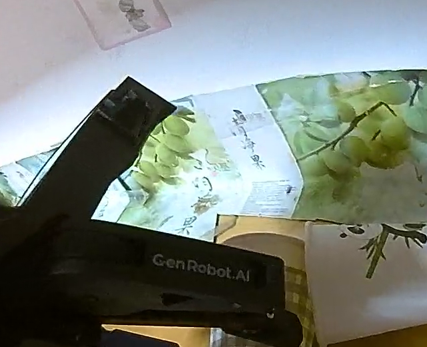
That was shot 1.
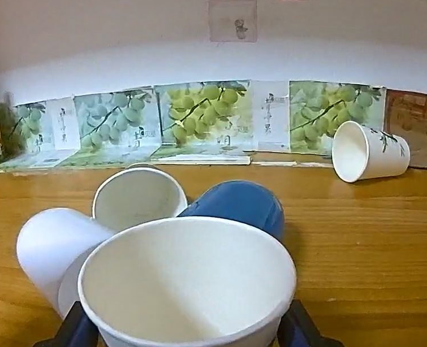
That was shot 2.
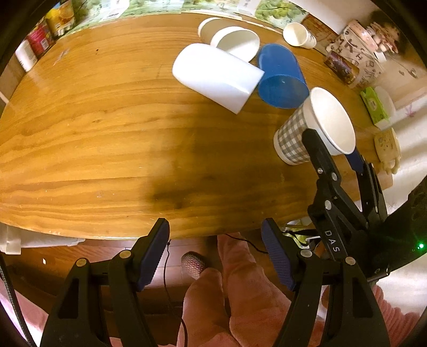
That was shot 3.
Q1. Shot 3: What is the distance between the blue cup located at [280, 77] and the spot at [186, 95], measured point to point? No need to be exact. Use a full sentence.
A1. The blue cup located at [280, 77] and the spot at [186, 95] sit about 115 mm from each other.

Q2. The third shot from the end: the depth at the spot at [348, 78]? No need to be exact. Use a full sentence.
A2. The camera depth at the spot at [348, 78] is 255 mm.

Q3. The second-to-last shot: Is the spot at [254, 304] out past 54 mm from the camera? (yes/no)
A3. yes

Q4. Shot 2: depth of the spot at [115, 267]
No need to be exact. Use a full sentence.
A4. By my estimate, the spot at [115, 267] is 124 mm from the camera.

